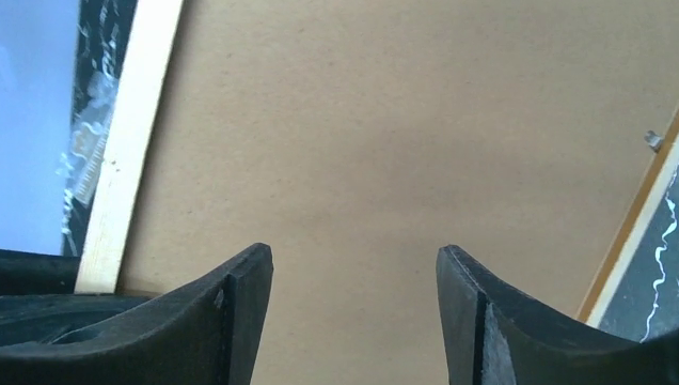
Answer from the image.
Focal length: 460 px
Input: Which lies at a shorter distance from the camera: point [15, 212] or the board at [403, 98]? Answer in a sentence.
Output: Of the board at [403, 98] and point [15, 212], the one nearer the lens is the board at [403, 98].
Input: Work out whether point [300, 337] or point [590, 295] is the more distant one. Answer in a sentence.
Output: Of point [300, 337] and point [590, 295], the one farther from the camera is point [590, 295].
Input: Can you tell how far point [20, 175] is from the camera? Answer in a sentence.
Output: Point [20, 175] is at a depth of 60.4 centimetres.
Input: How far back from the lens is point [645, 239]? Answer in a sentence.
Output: The distance between the lens and point [645, 239] is 32.1 centimetres.
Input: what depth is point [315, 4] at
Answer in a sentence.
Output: Seen from the camera, point [315, 4] lies at a depth of 21.4 centimetres.
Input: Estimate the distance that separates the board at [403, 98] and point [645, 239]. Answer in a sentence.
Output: The actual distance between the board at [403, 98] and point [645, 239] is close to 22.5 centimetres.
